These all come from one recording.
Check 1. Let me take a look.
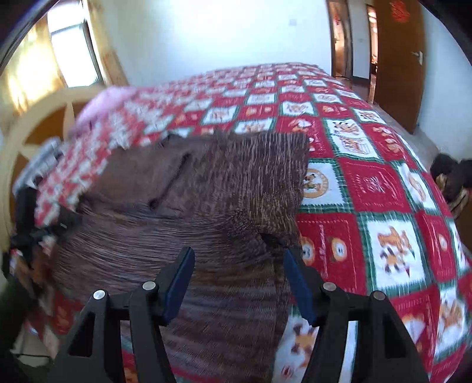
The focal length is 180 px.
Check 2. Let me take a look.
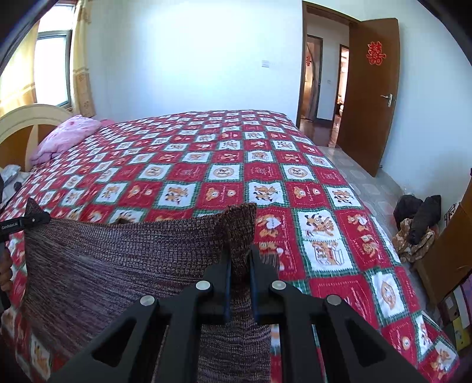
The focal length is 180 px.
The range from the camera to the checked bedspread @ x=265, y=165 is 46.9 cm.
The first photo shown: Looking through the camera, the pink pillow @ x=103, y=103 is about 96.7 cm away.
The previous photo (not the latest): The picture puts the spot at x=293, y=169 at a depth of 21.7 cm.
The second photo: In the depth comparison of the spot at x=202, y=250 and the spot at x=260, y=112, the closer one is the spot at x=202, y=250.
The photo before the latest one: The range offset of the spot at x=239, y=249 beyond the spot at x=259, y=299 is 3.4 cm.
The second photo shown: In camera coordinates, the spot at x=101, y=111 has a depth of 153.5 cm.
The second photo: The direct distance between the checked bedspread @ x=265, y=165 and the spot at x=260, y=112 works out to 72.6 cm.
